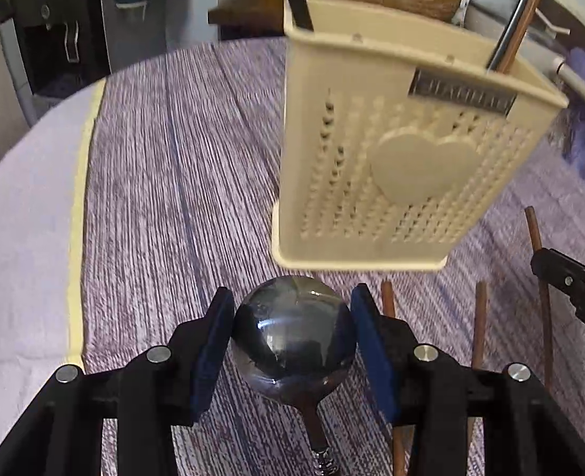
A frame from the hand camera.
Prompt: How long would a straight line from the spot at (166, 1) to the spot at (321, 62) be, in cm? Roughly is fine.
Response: 84

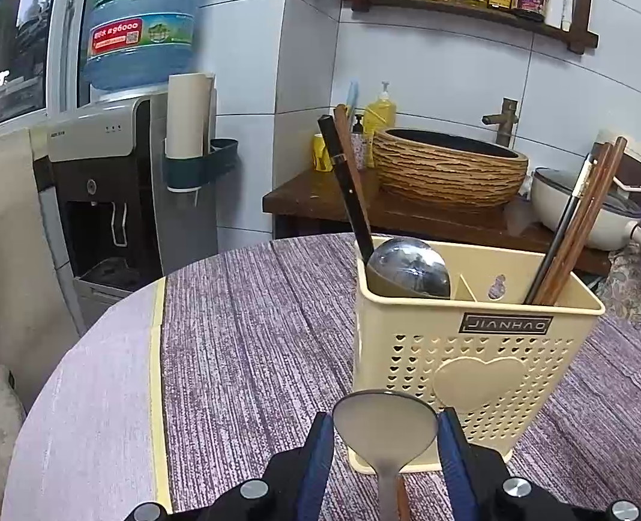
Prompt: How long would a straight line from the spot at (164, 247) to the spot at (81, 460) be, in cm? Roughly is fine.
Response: 59

